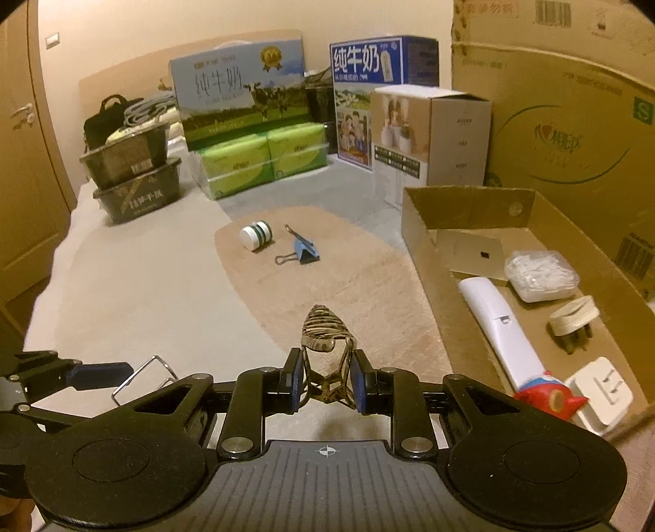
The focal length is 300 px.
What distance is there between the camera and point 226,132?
1.761 ft

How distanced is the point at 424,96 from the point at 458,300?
0.262m

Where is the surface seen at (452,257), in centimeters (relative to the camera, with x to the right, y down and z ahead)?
(14.6, -3.1, 33.4)

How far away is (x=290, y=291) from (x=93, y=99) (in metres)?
1.618

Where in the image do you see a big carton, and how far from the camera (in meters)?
(565, 135), 0.272 meters

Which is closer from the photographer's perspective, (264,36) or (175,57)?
(175,57)

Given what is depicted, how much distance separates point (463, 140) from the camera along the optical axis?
35.9cm

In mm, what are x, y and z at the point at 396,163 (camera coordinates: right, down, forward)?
(101, -174, 413)

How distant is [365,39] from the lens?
423 mm

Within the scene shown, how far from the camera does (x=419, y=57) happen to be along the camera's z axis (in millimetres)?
390

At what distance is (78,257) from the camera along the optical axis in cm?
44.3

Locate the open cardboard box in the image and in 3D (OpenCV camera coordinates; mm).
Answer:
[413,221], at (96, -69, 324)

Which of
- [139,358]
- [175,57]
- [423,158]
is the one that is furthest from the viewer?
[175,57]

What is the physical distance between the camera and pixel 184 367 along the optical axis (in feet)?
0.836

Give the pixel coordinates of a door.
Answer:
[24,143]

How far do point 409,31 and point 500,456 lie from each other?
56.93 inches

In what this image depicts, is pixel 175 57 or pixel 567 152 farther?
pixel 175 57

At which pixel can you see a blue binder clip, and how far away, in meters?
(303,249), 0.356 meters

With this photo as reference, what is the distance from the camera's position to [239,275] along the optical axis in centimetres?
35.6

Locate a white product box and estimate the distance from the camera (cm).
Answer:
[425,135], 33.6 cm

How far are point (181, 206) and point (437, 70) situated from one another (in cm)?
54.7

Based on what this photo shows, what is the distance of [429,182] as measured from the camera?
374 mm
